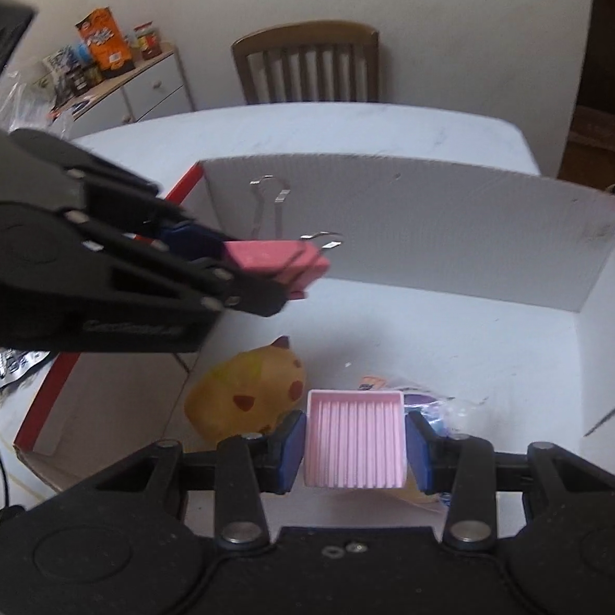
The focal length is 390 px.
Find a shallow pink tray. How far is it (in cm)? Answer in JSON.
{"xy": [355, 440], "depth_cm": 14.7}
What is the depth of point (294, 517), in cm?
19.8
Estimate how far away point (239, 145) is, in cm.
45.0
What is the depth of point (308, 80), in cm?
102.9
